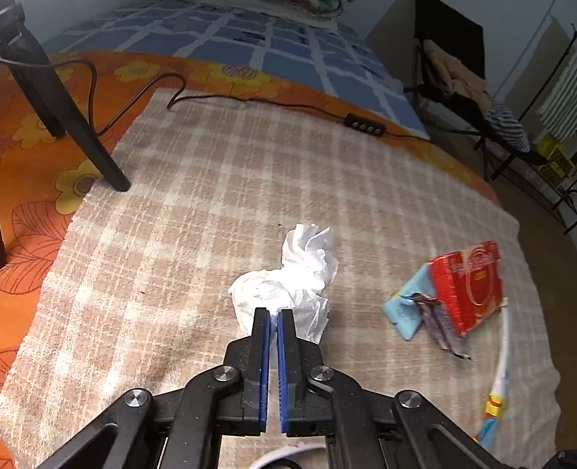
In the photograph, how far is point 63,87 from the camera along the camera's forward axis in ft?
0.396

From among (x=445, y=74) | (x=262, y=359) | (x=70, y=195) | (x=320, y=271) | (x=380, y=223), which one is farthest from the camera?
(x=445, y=74)

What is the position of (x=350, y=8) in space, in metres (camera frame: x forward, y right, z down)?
(1.142, 0.350, -1.203)

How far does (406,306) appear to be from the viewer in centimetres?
22.1

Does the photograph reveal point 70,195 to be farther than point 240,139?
No

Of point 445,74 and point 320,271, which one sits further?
point 445,74

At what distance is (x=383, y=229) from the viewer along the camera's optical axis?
0.887 feet

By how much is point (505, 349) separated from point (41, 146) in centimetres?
53.4

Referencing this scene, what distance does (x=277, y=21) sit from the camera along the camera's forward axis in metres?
0.796

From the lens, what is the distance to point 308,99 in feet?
1.285

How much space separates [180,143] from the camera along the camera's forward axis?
0.807ft

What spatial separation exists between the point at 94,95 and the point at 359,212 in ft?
1.125

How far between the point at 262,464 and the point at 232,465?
1.8 centimetres

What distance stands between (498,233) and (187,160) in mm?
475

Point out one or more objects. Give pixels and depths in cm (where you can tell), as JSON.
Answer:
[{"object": "crumpled white tissue", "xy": [294, 276], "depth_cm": 15.1}, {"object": "black tripod", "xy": [39, 96]}]

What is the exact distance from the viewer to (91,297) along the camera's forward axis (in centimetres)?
14.6

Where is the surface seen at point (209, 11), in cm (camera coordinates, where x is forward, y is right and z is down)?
(68.4, -23.9, -72.2)

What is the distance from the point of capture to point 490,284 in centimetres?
25.1
